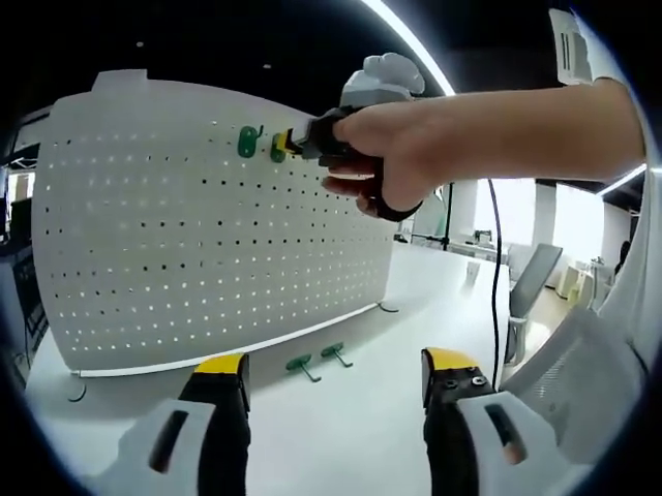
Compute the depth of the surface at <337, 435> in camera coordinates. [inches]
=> Somewhere near 7.1 in.
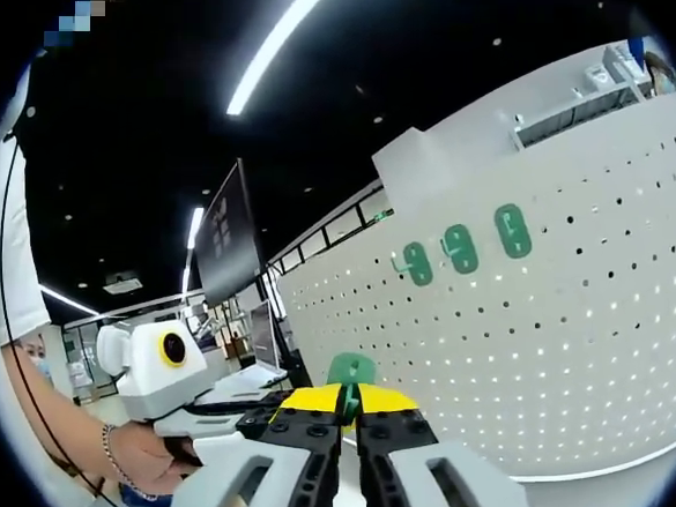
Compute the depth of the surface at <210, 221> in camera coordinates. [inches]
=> Somewhere near 33.4 in.
